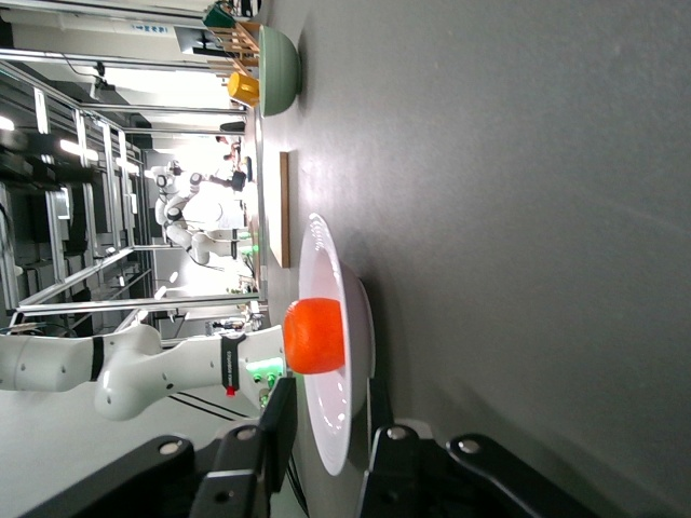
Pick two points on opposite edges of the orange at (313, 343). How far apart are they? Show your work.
Actual size: about 6.3 cm
Edges: (311, 298), (315, 373)
Apparent size = sqrt((315 - 311)^2 + (373 - 298)^2) = 75 px
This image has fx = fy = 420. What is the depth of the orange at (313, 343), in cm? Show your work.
Depth = focal length * actual size / apparent size = 420 * 6.3 / 75 = 35.3 cm
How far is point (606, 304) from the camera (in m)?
0.120
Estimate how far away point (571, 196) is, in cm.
13.1
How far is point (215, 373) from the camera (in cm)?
91.5
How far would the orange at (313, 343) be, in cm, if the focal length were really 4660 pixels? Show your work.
Depth = focal length * actual size / apparent size = 4660 * 6.3 / 75 = 391.4 cm
